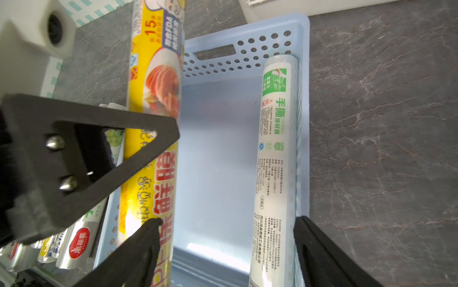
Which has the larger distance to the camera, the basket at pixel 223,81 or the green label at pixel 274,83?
basket

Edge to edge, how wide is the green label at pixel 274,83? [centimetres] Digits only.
3.1

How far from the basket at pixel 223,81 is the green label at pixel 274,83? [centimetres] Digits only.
11.6

